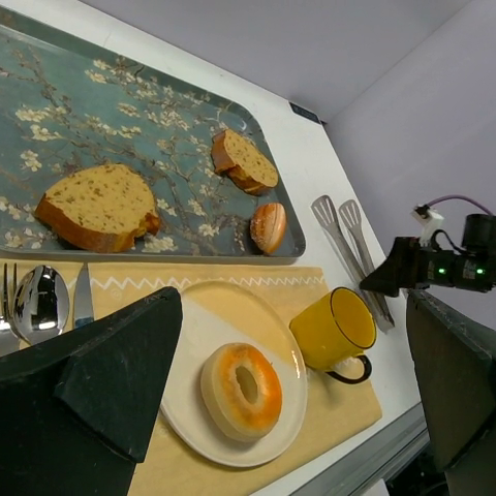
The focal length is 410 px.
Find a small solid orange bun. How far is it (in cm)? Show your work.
Pixel: (242, 390)
Edges: (218, 348), (265, 434)
Apparent size = sqrt((265 - 218)**2 + (434 - 348)**2) = 98 px
True size ~ 9.5 cm
Distance = focal length * true size / apparent size = 410 * 9.5 / 98 = 39.7 cm
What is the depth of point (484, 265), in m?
0.586
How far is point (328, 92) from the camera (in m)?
0.957
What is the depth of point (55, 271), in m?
0.342
